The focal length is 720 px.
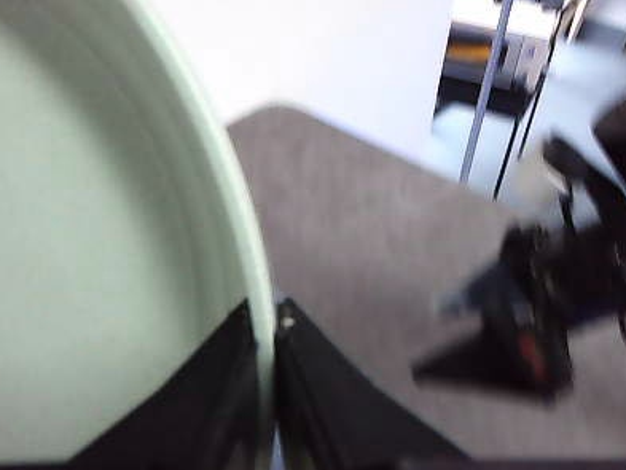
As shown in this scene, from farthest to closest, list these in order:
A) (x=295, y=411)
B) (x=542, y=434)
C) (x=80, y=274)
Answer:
(x=542, y=434)
(x=80, y=274)
(x=295, y=411)

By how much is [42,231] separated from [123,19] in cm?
6.1

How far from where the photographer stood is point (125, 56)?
136 mm

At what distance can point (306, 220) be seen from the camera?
3.320ft

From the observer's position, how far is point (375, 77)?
1495 millimetres

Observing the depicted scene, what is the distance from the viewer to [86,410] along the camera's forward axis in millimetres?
174

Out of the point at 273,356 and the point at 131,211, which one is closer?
the point at 273,356

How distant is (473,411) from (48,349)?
0.688m

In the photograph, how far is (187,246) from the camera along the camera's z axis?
0.505ft

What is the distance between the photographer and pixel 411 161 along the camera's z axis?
1.139 metres

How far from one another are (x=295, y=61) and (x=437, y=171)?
331mm

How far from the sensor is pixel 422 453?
3.25 inches

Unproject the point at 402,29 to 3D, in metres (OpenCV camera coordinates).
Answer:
(0.186, -0.428, 1.491)

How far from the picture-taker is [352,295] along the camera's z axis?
910 millimetres

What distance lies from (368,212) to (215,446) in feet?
3.141

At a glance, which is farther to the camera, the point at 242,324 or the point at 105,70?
the point at 105,70

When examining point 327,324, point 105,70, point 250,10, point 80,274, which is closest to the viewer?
point 105,70

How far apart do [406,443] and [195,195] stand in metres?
0.075

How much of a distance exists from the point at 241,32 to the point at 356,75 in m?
0.378

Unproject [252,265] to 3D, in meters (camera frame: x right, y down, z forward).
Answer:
(-0.010, 0.005, 0.119)

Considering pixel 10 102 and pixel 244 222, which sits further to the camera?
pixel 10 102

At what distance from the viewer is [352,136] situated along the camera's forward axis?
1185 millimetres

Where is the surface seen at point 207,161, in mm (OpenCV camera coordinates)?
(-18, -12, 120)
